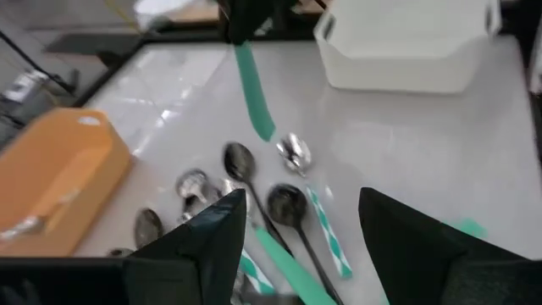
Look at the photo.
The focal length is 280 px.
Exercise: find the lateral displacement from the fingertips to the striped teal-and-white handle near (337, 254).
right by 4.8 centimetres
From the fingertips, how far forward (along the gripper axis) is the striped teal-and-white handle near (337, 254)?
10.6 centimetres
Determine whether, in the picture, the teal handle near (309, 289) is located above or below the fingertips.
below
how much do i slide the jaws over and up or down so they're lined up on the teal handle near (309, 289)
right by 2.0 centimetres; down by 13.2 centimetres
